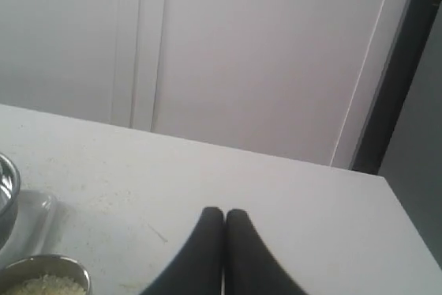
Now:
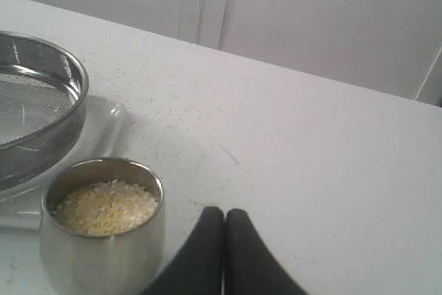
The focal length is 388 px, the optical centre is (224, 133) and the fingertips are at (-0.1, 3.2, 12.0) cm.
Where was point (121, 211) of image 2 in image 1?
out of view
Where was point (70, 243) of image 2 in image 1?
out of view
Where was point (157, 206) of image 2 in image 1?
out of view
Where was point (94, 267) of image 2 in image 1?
out of view
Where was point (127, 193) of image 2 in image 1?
[58, 286]
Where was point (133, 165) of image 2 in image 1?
[63, 260]
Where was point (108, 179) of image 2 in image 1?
[40, 275]
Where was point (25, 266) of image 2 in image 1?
out of view
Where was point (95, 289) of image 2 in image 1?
out of view
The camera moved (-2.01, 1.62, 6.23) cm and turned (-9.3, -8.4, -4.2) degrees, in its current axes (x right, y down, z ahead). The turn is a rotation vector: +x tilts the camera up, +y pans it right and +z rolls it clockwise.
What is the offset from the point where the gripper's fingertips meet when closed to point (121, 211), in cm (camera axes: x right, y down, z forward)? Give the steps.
In image 1: out of view, so can't triangulate
Estimated depth: about 23.9 cm
Right of the camera = (x - centre x) * depth / focal length = (121 - 224) * 23.9 / 388 = -6.3 cm
Down from the camera = (y - centre y) * depth / focal length = (211 - 133) * 23.9 / 388 = 4.8 cm
From the fingertips = (right, down, depth) - fingertips = (-6.3, 4.8, 23.9) - (-0.1, 3.2, 12.0) = (-6.2, 1.6, 11.9) cm
Between the fingers? no
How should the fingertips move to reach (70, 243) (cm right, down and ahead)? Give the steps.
In image 1: out of view, so can't triangulate
Estimated depth: about 20.6 cm
Right of the camera: about -8.1 cm
Down from the camera: about 5.7 cm
From the fingertips = (right, down, depth) - fingertips = (-8.1, 5.7, 20.6) - (-0.1, 3.2, 12.0) = (-8.0, 2.5, 8.6) cm
Between the fingers? no
